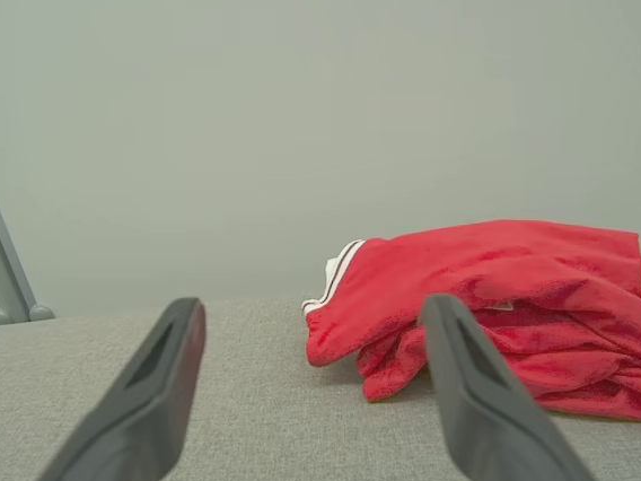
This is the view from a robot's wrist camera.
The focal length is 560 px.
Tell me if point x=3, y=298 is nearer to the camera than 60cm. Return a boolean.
false
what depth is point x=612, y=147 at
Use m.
Relative to the camera, point x=612, y=147 sits at a depth of 0.689m.
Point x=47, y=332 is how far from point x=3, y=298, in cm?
Measured in 3D, the distance from point x=3, y=298 to point x=47, y=332 is 43.2cm.
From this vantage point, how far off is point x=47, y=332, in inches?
Point x=47, y=332 is at a depth of 19.2in.
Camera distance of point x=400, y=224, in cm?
The camera is separated from point x=400, y=224 by 74.9cm.
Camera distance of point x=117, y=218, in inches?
Seen from the camera, point x=117, y=218 lies at a depth of 30.9in.
